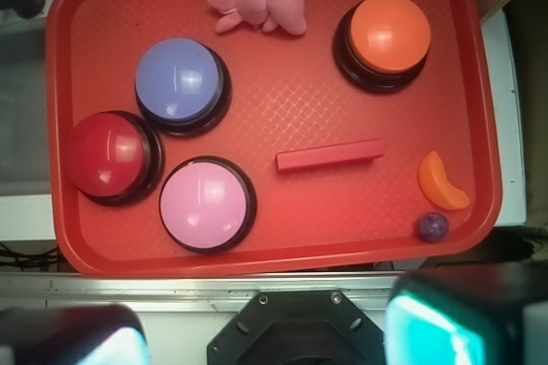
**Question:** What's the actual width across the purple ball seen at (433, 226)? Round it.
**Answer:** 3 cm

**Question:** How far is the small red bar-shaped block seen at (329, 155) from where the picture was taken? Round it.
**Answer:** 27 cm

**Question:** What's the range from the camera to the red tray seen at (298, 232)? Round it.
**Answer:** 30 cm

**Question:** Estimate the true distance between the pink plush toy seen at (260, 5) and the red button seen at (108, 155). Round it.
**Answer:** 18 cm

